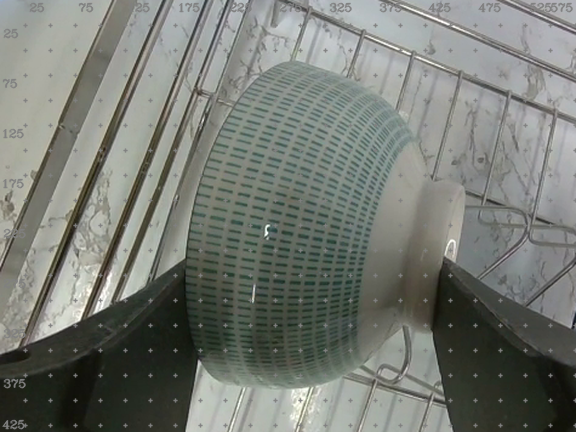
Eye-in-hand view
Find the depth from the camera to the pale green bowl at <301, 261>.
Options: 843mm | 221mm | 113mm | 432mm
113mm
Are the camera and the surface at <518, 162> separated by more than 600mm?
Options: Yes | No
No
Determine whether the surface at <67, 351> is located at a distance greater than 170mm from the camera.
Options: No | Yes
No
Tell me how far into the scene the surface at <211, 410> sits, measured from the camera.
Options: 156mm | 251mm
251mm
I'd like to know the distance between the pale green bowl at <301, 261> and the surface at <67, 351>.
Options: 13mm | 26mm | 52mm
52mm
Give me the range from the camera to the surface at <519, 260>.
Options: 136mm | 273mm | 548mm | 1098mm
273mm
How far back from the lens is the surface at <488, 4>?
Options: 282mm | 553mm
282mm
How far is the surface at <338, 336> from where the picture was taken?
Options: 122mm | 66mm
122mm
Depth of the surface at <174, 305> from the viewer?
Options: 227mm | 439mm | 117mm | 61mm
117mm
